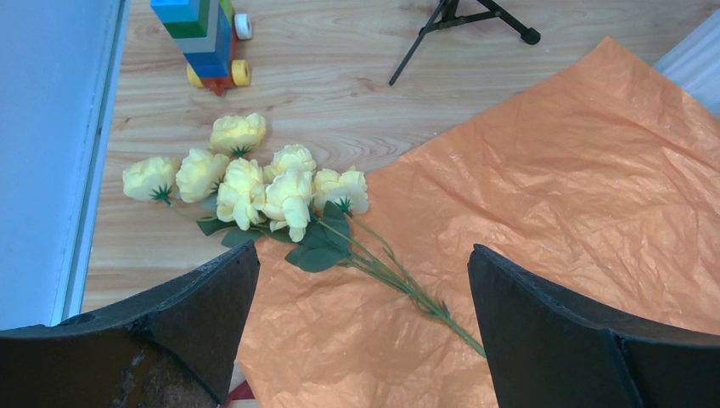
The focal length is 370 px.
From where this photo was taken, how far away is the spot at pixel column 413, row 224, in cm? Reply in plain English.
About 37cm from the camera.
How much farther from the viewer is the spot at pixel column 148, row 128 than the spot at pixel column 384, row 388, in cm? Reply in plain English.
8cm.
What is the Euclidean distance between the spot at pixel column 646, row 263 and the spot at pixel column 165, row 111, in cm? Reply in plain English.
It's about 53cm.
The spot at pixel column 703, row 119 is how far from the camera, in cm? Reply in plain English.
36cm.
